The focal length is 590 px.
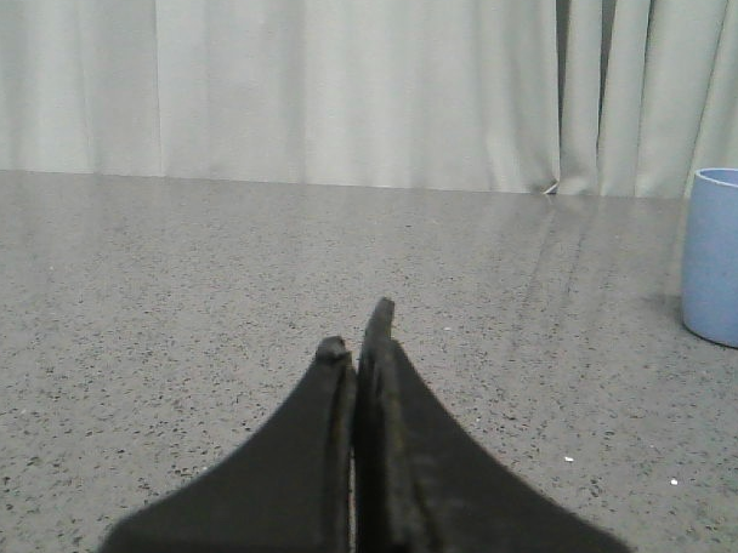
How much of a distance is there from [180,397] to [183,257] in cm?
21.6

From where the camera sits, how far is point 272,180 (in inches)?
30.78

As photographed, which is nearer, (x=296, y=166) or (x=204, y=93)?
(x=204, y=93)

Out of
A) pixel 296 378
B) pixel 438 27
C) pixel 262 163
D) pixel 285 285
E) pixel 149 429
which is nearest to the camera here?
pixel 149 429

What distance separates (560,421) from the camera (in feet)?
0.991

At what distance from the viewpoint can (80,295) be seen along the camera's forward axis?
1.358 feet

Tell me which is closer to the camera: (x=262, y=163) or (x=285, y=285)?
(x=285, y=285)

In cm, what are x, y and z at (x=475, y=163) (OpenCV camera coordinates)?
(14.1, -15.1, 78.6)

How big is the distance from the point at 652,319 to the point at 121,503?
1.167 ft

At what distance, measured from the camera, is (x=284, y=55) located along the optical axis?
72.2 centimetres

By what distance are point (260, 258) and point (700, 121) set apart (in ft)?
2.075

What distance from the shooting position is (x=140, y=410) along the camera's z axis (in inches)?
11.46

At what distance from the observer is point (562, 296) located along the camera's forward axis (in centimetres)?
45.9

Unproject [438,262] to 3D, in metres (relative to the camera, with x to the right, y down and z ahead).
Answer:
(0.061, -0.012, 0.517)

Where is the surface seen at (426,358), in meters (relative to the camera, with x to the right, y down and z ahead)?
(0.034, 0.048, 0.355)

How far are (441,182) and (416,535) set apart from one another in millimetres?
754

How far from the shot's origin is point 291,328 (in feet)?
1.257

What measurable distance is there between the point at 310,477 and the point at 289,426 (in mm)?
16

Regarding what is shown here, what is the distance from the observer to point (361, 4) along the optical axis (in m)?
0.705

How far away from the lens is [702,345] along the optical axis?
39.2cm

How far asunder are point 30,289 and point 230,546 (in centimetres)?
42.9

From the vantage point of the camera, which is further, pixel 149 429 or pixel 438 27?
pixel 438 27

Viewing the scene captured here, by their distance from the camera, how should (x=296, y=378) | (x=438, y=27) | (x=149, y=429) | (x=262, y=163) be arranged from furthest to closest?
1. (x=262, y=163)
2. (x=438, y=27)
3. (x=296, y=378)
4. (x=149, y=429)
